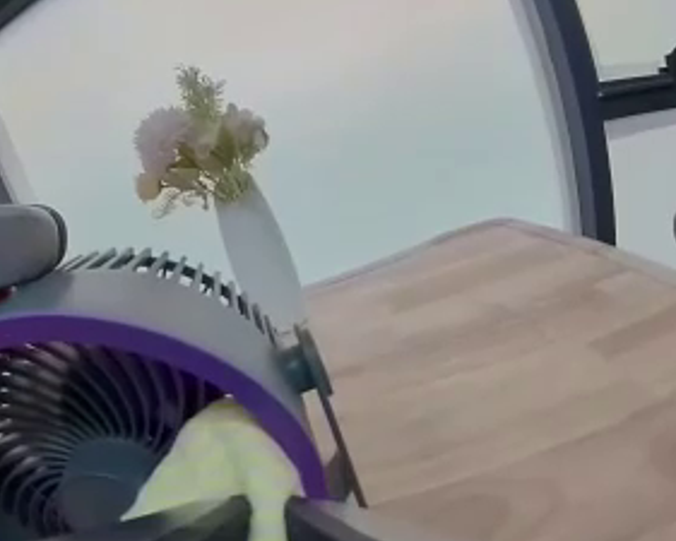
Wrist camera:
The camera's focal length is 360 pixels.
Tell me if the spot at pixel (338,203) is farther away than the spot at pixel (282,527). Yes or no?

Yes.

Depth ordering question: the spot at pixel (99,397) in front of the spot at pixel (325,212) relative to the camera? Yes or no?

Yes.

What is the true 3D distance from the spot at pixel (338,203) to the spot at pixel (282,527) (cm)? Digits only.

95.0

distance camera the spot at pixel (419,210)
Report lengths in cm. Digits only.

102.5

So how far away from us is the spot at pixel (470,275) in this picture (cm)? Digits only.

46.0

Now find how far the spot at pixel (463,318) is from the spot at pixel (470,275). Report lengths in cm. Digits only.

11.5

